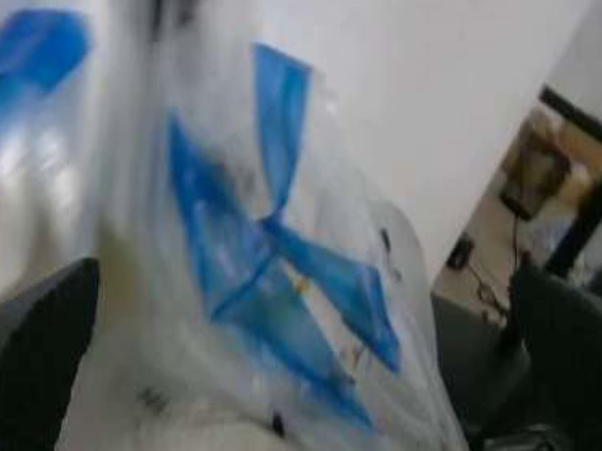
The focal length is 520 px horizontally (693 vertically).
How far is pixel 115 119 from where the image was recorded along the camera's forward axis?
1.020 ft

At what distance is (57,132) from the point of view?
0.936ft

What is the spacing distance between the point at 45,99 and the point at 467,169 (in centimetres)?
53.5

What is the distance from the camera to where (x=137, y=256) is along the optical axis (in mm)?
338

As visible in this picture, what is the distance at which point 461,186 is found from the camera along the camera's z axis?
2.277 ft

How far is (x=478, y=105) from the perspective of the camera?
2.083 ft

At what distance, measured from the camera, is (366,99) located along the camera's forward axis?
1.756ft

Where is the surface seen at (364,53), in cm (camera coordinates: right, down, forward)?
(5.9, -12.0, 50.8)

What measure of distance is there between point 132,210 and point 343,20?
0.243 metres

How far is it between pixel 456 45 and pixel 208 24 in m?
0.294

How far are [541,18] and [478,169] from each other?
14.8 centimetres

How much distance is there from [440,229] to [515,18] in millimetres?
213

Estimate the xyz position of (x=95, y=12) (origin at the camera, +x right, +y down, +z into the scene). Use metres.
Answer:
(-0.119, -0.093, 0.301)

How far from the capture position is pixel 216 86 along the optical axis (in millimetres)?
391

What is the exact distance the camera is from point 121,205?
32.5 centimetres

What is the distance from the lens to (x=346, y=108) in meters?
0.527

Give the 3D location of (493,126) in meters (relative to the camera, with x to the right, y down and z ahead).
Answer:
(0.235, -0.090, 0.671)
